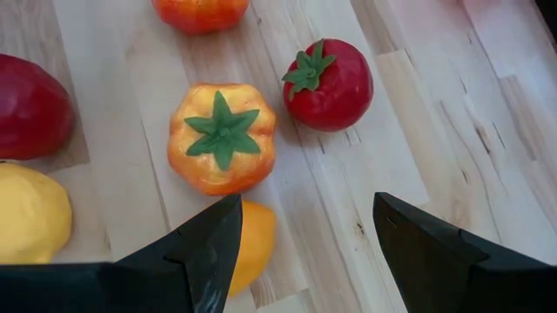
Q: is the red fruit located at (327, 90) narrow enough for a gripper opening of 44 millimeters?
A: no
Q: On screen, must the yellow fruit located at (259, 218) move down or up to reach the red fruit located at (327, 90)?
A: up
